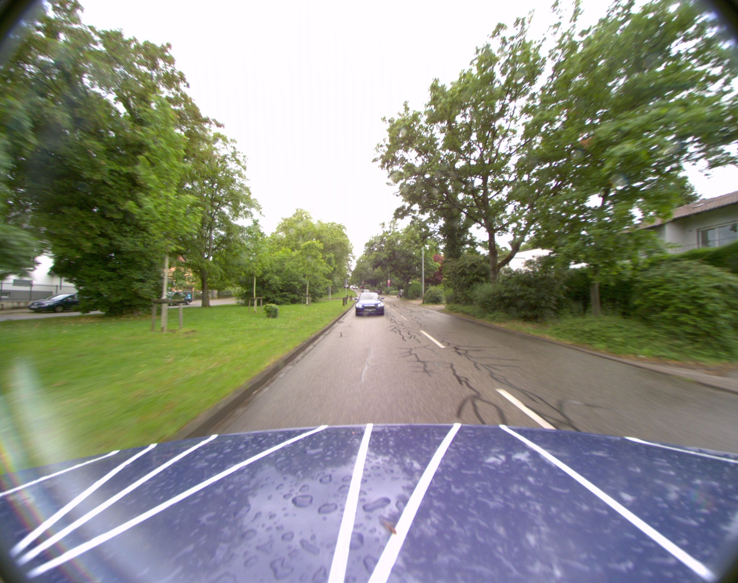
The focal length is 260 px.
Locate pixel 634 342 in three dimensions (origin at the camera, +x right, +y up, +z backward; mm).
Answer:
(6640, -1198, -6517)

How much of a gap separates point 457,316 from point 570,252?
977cm

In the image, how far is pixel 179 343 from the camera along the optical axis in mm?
7510

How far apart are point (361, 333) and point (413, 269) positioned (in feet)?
98.8

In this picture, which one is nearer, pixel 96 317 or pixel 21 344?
pixel 21 344

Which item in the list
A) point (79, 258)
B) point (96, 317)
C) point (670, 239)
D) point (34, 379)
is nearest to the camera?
point (34, 379)

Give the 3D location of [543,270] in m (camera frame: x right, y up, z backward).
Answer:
(6.18, 0.85, -9.23)

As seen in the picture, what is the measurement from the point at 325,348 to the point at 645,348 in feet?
26.9

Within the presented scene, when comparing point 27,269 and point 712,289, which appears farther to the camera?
point 712,289

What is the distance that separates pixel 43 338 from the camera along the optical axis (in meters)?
7.96

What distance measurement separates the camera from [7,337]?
26.5 feet

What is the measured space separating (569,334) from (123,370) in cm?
1170

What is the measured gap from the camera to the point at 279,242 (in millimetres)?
46634

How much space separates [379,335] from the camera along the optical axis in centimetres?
990

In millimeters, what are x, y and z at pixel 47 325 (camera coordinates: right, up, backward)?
(-13859, -1319, -11118)

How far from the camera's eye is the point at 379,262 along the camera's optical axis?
4151 cm

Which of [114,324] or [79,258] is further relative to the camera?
[114,324]

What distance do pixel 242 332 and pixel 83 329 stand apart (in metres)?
6.25

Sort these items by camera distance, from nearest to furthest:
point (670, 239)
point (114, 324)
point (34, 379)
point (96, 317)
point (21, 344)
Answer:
1. point (34, 379)
2. point (21, 344)
3. point (114, 324)
4. point (96, 317)
5. point (670, 239)

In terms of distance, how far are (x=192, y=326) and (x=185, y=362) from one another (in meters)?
6.89

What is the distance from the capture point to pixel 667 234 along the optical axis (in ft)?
61.4

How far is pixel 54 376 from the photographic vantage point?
4541 millimetres

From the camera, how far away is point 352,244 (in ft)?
154
